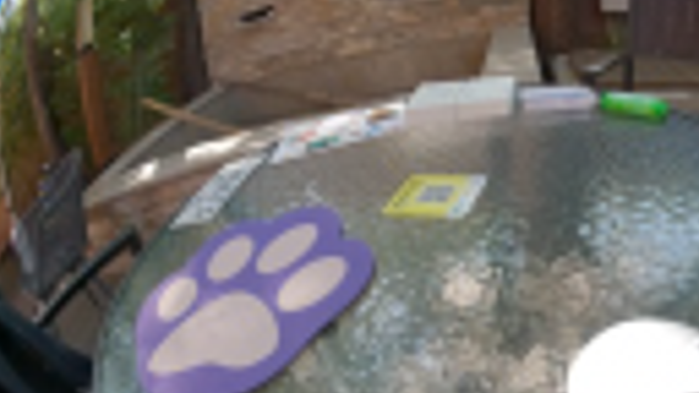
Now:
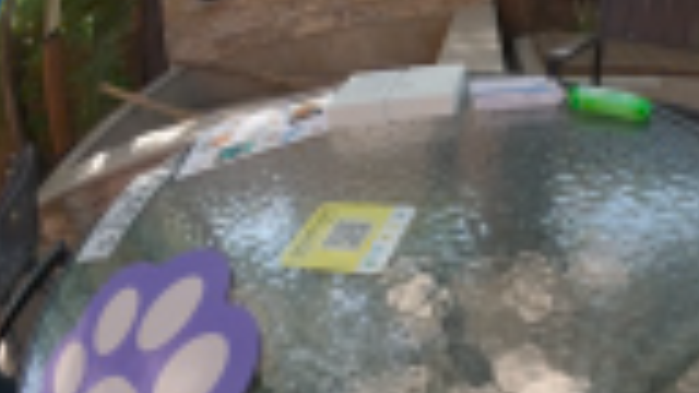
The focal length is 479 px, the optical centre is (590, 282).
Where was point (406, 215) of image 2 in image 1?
[480, 182]
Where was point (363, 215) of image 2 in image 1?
[446, 181]
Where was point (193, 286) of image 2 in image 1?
[308, 230]
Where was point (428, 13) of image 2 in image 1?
[466, 34]
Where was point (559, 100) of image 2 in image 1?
[593, 104]
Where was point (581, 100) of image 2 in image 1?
[611, 103]
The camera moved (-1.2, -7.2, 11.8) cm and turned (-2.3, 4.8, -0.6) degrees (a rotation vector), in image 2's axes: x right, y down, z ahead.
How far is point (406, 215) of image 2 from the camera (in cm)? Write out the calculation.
Same point in image 1: (480, 182)
Lens distortion: too large to triangulate
Depth by eye ≈ 34.5 cm
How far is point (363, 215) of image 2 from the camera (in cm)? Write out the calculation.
Same point in image 1: (446, 181)
Lens distortion: too large to triangulate
Depth by eye ≈ 34.2 cm
